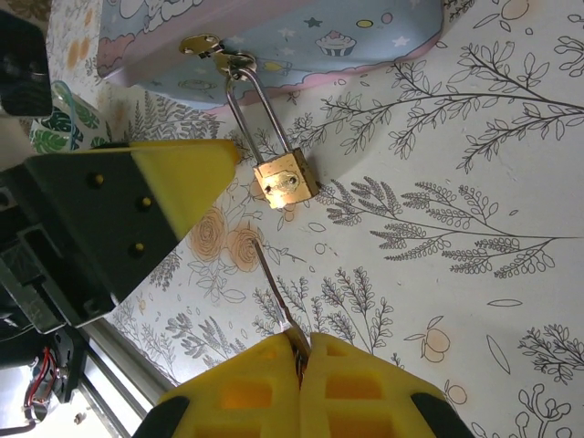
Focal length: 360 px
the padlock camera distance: 18 cm
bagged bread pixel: bagged bread not visible
